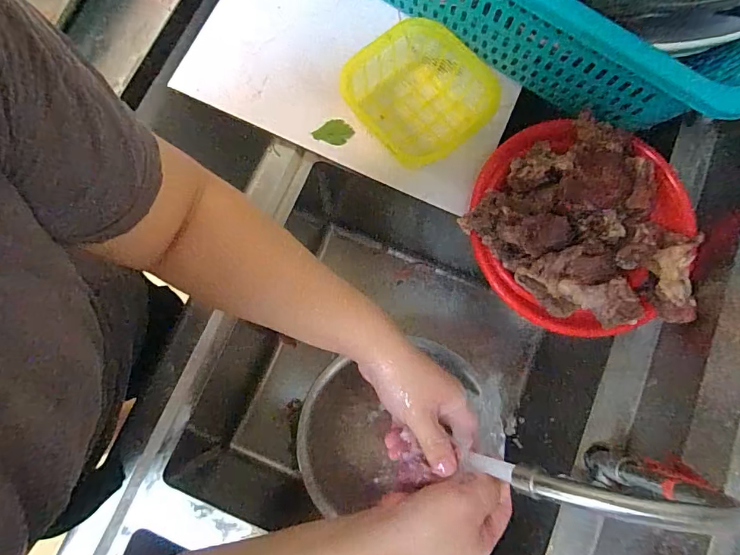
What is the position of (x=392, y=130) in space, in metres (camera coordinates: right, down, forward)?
(0.030, -0.201, 0.636)

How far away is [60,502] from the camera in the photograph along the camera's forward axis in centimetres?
33.9

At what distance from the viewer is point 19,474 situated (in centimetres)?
28.7

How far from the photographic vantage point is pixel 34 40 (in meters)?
0.228

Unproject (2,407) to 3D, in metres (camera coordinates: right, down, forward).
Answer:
(-0.204, 0.072, 0.258)

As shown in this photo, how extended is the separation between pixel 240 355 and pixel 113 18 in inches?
21.21

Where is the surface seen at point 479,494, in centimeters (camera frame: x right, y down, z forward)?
(9.1, 18.1, 38.9)

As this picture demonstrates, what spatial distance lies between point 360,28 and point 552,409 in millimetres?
665

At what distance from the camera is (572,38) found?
19.57 inches

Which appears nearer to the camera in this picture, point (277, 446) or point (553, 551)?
point (553, 551)

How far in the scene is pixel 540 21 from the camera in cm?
50.0

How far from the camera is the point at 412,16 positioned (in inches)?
24.67

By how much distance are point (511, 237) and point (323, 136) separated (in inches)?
11.10

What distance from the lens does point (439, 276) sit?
87.0 cm

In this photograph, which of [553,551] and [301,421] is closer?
[553,551]

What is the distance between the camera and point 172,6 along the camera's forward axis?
25.69 inches

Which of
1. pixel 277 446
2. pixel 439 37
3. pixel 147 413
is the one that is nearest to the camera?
pixel 147 413

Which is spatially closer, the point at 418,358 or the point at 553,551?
the point at 418,358

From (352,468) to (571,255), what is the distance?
44.5 centimetres

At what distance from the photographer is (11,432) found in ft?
0.886

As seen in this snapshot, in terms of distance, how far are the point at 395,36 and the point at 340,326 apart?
404 millimetres

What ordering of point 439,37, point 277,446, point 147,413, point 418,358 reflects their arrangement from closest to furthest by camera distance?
point 418,358 < point 147,413 < point 439,37 < point 277,446

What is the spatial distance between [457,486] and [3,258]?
1.166ft
